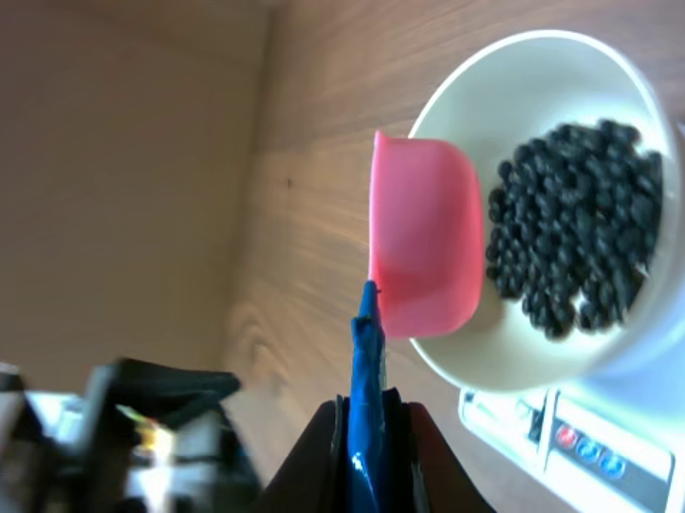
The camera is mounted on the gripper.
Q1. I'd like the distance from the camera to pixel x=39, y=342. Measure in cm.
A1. 84.9 centimetres

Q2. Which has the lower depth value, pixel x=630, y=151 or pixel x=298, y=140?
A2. Pixel x=630, y=151

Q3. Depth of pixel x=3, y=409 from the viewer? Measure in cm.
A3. 21.9 centimetres

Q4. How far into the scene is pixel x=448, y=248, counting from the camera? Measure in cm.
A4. 14.0 centimetres

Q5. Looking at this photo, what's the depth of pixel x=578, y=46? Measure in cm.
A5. 18.0 centimetres

